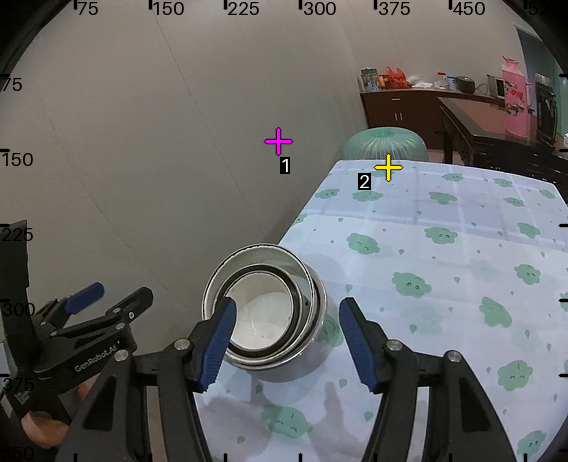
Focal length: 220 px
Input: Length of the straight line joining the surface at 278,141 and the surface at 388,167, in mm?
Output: 487
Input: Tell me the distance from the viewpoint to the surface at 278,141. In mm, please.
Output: 842
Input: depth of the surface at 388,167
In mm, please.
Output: 545
